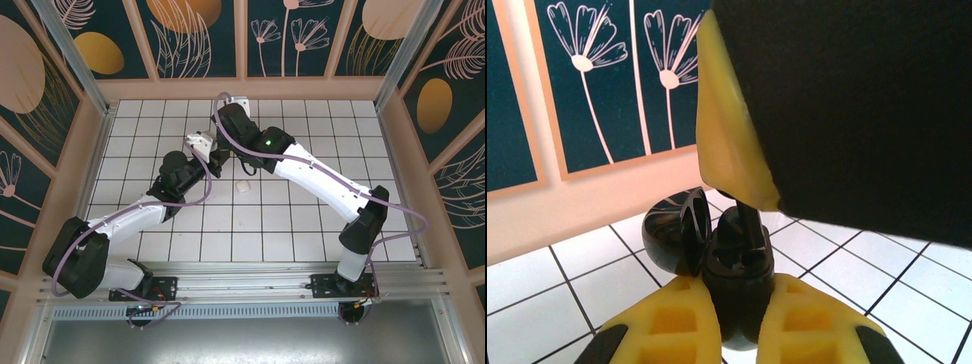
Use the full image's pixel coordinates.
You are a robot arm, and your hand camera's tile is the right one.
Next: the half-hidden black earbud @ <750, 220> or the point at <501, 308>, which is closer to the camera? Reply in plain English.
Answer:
Of the half-hidden black earbud @ <750, 220> and the point at <501, 308>, the lower depth value goes to the half-hidden black earbud @ <750, 220>.
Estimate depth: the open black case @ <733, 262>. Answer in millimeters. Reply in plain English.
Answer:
The open black case @ <733, 262> sits 84 millimeters from the camera.
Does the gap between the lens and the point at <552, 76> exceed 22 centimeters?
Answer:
Yep
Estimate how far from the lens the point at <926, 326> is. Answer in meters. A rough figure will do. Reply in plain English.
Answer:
From the viewpoint of this photo, the point at <926, 326> is 0.40 meters away.
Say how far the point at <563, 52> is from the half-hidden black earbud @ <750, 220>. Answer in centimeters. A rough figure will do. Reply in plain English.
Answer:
The segment joining the point at <563, 52> and the half-hidden black earbud @ <750, 220> has a length of 44 centimeters.
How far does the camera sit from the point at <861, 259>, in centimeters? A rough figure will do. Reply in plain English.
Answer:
The camera sees the point at <861, 259> at a depth of 51 centimeters.
